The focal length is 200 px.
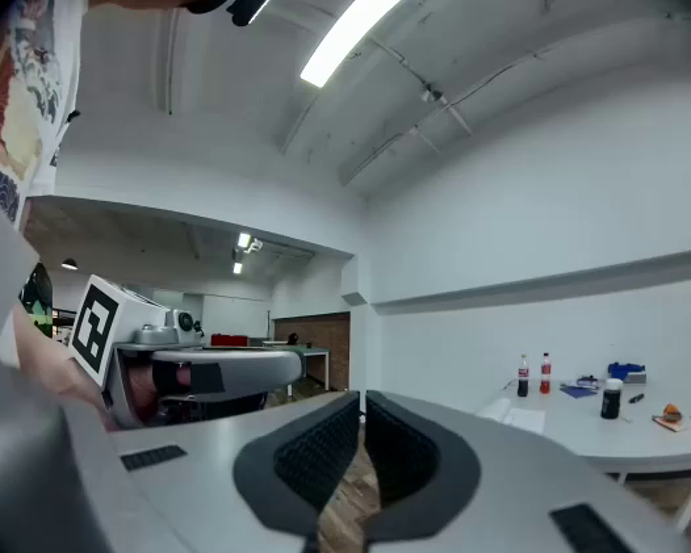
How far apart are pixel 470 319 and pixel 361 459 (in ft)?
5.244

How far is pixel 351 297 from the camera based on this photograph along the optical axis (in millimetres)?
2693

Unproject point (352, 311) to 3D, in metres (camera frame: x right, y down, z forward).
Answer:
(0.101, 0.507, 2.801)

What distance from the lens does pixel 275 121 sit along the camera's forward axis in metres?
2.031

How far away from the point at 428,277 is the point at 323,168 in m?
2.068

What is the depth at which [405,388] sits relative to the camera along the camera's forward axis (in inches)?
78.81

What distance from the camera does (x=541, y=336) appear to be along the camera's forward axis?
1.008 m

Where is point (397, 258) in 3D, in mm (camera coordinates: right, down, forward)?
(597, -218, 2246)

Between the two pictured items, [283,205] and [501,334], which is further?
[283,205]

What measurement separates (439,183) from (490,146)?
62.4cm

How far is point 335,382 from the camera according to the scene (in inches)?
128.83

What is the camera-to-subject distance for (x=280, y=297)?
6361 mm

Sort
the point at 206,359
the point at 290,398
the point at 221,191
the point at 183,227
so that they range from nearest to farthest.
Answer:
the point at 206,359 → the point at 221,191 → the point at 290,398 → the point at 183,227

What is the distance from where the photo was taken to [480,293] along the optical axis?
4.939 ft

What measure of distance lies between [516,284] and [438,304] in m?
0.773

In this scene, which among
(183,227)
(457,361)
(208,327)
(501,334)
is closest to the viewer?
(501,334)

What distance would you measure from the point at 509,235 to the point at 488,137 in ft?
3.391

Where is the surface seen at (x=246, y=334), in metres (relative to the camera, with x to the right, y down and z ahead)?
(-3.264, 1.835, 6.001)

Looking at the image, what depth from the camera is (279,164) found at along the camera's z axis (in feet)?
7.620

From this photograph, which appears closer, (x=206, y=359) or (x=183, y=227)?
(x=206, y=359)

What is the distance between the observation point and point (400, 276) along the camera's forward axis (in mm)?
2167

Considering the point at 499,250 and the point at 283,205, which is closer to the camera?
the point at 499,250

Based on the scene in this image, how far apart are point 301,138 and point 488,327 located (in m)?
2.756
